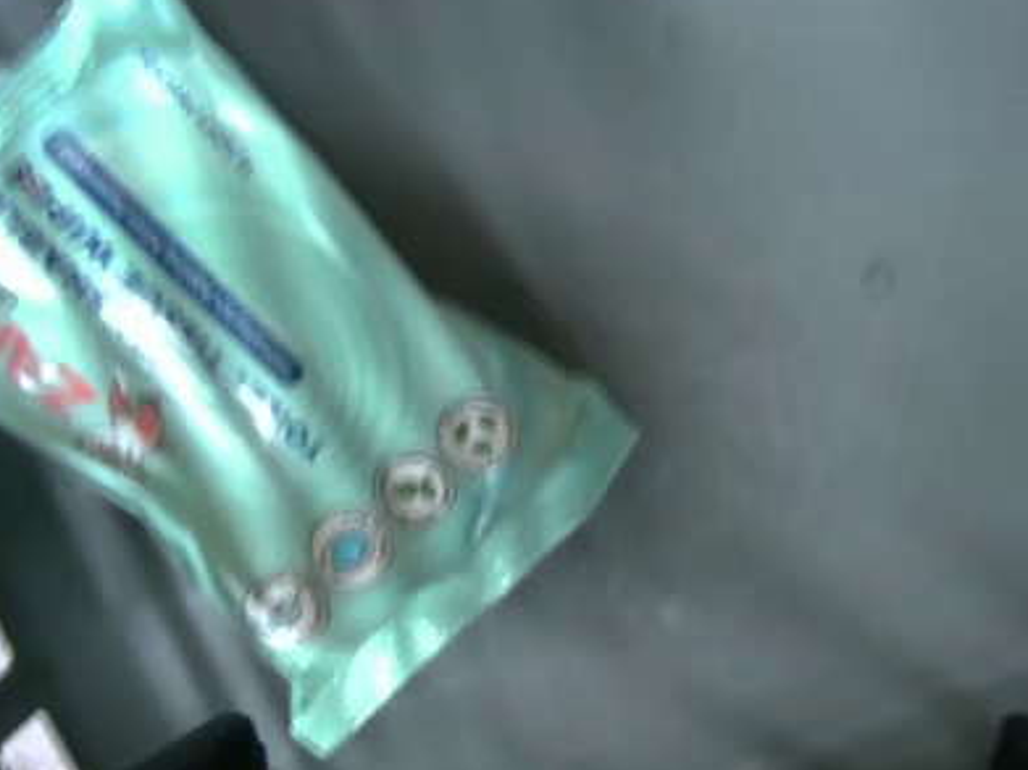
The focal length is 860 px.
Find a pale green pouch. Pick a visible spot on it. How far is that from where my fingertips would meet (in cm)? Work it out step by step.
Where the fingertips would meet: pixel (601, 762), depth ≈ 9.5 cm
Pale green pouch: pixel (114, 258), depth ≈ 13.0 cm
Ahead = object depth - fingertip depth = 13.0 - 9.5 = 3.5 cm
Right of the fingertips ≈ -7.5 cm
Down from the fingertips ≈ -6.5 cm
Straight-line distance = sqrt(ahead^2 + right^2 + down^2) = sqrt(3.5^2 + (-7.5)^2 + (-6.5)^2) = 10.5 cm
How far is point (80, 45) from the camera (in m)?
0.132
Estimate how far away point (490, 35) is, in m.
0.155
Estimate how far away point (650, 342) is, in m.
0.172
